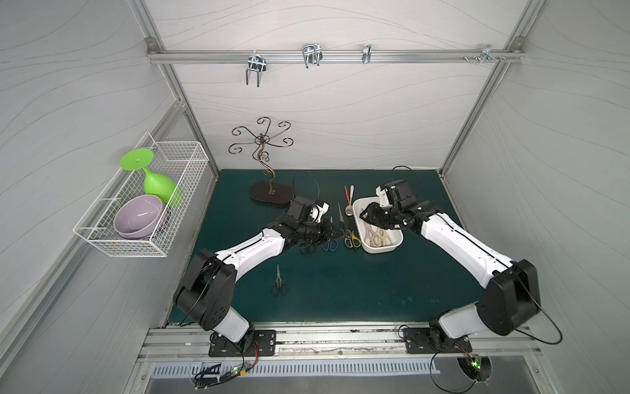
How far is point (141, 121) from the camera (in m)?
0.762
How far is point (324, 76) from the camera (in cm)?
90.7
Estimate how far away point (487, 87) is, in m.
0.911
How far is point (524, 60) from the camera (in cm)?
79.6
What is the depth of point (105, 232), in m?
0.589
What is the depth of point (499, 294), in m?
0.424
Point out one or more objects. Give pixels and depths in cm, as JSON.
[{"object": "dark grey handled scissors", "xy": [280, 287], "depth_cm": 86.5}, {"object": "right end metal hook", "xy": [486, 53], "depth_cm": 77.5}, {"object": "green plastic goblet", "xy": [138, 159], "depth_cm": 59.5}, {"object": "metal spoon white handle", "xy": [349, 210], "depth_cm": 108.4}, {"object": "purple bowl", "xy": [137, 217], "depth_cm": 63.1}, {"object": "white wire basket", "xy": [143, 205], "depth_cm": 62.3}]
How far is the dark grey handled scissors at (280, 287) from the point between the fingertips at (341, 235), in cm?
29.2
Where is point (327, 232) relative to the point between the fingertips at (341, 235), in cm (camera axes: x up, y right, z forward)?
2.3, -5.1, -9.1
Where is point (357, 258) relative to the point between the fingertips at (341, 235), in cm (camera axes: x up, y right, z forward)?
-11.3, 7.4, 11.6
